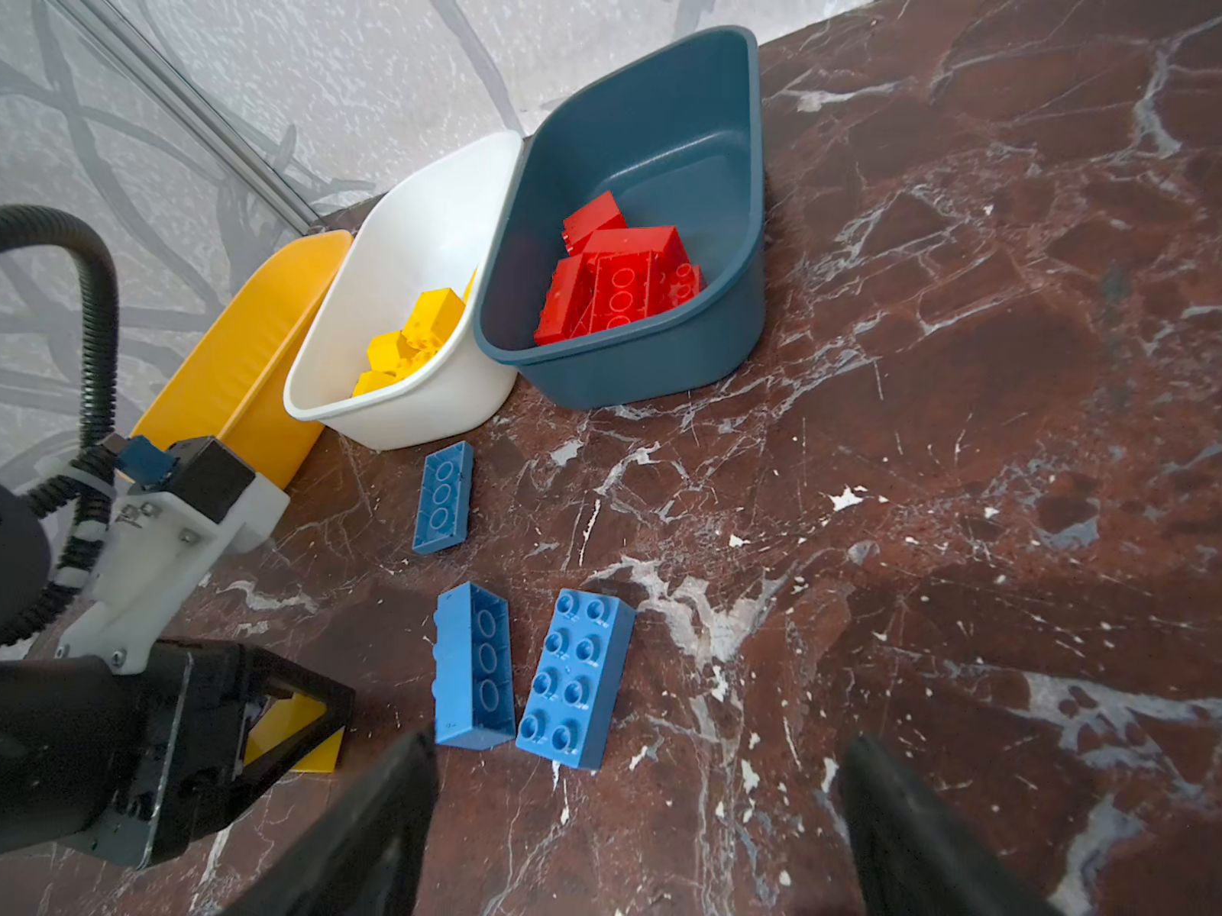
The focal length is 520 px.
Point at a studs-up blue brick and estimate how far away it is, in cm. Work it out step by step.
Pixel: (576, 682)
Edges: (536, 669), (618, 688)
Size in the image = √((618 − 536)² + (688 − 669)²) = 84 px
Real size ≈ 3.6 cm
Distance from the camera = focal length × real size ÷ size in the image = 520 × 3.6 ÷ 84 = 22.3 cm
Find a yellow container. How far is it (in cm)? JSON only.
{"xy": [204, 408], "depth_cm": 47.9}
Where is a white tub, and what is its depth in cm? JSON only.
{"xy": [423, 240], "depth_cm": 47.5}
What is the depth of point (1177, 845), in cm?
14.1
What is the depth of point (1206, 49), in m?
0.25
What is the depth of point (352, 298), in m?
0.41
